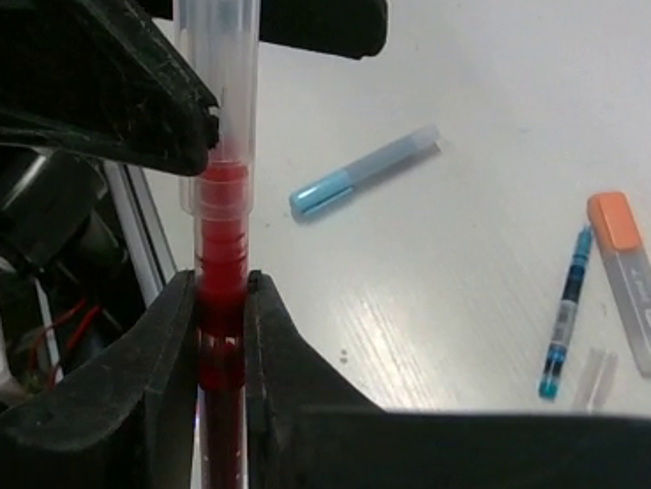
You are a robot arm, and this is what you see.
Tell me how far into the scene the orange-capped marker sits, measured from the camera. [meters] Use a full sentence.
By my estimate, the orange-capped marker is 0.431 m from the camera.
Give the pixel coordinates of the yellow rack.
I don't see any yellow rack in this image.
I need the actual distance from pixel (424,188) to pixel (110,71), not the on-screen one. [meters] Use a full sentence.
The estimated distance from pixel (110,71) to pixel (424,188) is 0.413 m.
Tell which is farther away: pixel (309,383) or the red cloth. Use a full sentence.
I don't see a red cloth.
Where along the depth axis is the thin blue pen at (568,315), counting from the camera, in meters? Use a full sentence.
The scene depth at the thin blue pen at (568,315) is 0.435 m.
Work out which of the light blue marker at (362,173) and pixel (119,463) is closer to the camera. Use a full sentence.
Of the light blue marker at (362,173) and pixel (119,463), the shallower in depth is pixel (119,463).
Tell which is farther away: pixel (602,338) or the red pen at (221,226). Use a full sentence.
Comparing the red pen at (221,226) and pixel (602,338), the more distant object is pixel (602,338).
